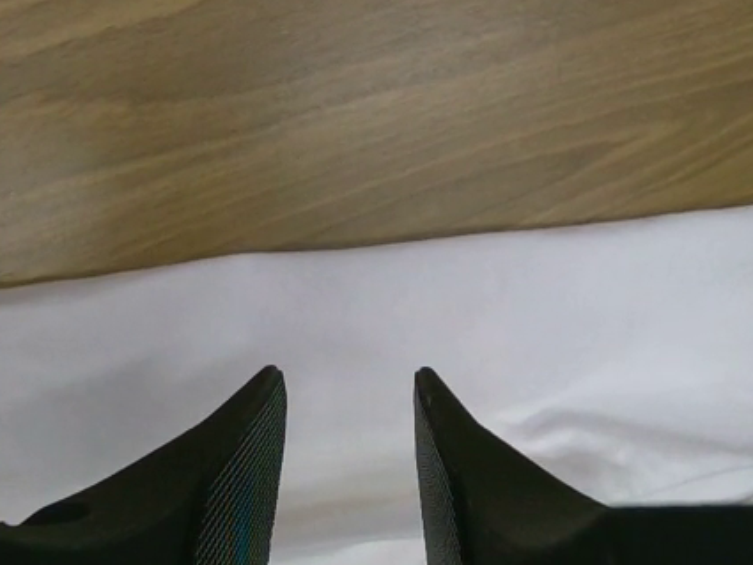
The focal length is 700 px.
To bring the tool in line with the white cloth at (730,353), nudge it right.
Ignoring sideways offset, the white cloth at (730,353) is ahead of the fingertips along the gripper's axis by 3.3 in.
